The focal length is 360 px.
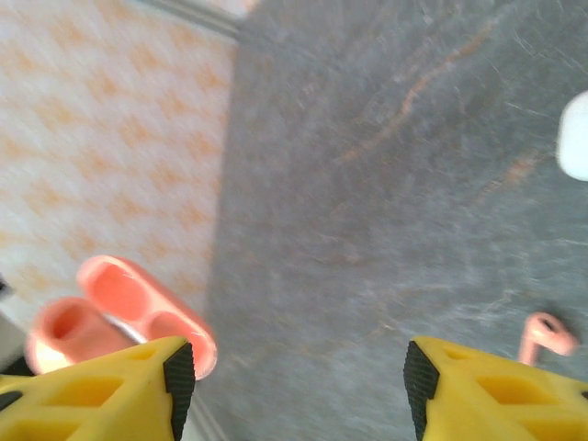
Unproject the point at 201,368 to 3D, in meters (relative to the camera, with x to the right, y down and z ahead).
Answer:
(-0.036, 0.056, 0.132)

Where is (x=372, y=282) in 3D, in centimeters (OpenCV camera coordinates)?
(6.4, 5.5, 30.5)

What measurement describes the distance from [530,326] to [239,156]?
1.652ft

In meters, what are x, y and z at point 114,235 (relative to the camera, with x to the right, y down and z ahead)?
(-0.337, 0.033, 0.656)

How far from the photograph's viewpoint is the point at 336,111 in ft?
1.24

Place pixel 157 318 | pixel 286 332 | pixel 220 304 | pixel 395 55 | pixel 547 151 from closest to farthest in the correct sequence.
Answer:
pixel 157 318 < pixel 547 151 < pixel 395 55 < pixel 286 332 < pixel 220 304

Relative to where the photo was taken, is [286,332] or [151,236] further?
[151,236]

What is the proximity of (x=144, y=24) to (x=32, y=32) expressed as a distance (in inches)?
7.18

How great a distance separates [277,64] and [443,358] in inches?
20.19

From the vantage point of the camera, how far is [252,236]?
527 millimetres

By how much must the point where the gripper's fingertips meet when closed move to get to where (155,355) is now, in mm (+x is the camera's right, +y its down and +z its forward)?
(-31, -5, -15)

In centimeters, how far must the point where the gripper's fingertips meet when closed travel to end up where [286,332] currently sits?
33.6

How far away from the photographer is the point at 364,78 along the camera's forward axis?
346 mm

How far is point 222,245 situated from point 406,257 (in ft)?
1.35

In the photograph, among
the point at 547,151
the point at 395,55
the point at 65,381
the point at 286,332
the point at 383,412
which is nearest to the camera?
the point at 65,381

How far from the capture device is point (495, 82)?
23.0 cm

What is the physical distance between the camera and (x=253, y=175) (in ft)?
1.80

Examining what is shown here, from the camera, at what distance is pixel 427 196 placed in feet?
0.87

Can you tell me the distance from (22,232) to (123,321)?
596 mm

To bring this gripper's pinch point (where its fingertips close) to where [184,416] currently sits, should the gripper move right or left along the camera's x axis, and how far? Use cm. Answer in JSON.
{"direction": "left", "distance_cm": 2.8}

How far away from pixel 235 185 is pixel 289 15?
0.27 metres

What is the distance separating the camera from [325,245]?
1.206 ft

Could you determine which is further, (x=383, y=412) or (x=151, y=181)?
(x=151, y=181)

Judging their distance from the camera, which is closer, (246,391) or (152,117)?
(246,391)

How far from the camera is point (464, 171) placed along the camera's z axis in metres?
0.24

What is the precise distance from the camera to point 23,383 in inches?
2.62

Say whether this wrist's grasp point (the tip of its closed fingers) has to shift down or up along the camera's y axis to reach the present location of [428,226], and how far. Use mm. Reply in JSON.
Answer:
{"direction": "up", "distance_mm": 29}
